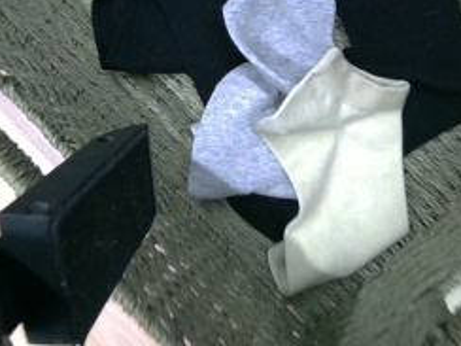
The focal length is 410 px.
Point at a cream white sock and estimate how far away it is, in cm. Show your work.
Pixel: (331, 133)
Endpoints: (332, 50), (332, 278)
Span in the image = 278 - 50 = 228 px
Actual span ≈ 13.8 cm
Distance from the camera = focal length * actual span / span in the image = 410 * 13.8 / 228 = 24.8 cm
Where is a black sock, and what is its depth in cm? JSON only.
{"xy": [399, 12], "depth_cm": 25.3}
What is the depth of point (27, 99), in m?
0.22
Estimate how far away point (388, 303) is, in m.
0.21
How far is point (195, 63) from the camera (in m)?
0.26
